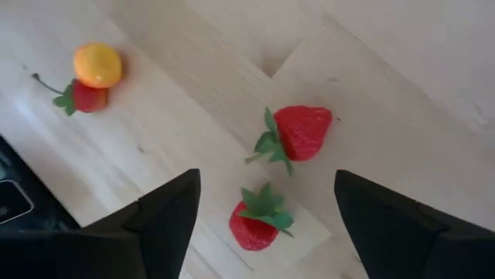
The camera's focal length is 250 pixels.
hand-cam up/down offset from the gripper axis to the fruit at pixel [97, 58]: 2 in up
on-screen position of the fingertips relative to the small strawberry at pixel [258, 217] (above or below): above
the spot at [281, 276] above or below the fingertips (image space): below
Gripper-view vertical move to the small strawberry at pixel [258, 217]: down
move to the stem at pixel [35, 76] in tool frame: 8 in left / 1 in up / 6 in forward
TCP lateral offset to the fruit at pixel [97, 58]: 4 in left
